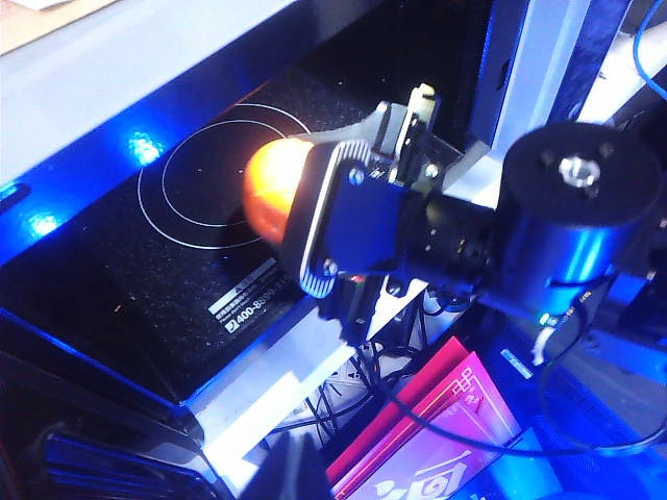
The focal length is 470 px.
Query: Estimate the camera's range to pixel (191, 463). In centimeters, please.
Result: 28.2 cm
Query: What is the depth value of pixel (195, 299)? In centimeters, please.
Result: 35.5 cm
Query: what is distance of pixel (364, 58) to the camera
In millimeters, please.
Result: 425 mm
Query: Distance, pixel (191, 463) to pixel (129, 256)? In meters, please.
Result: 0.175 m
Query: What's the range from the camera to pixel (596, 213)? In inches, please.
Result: 7.7 in
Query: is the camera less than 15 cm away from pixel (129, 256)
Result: No
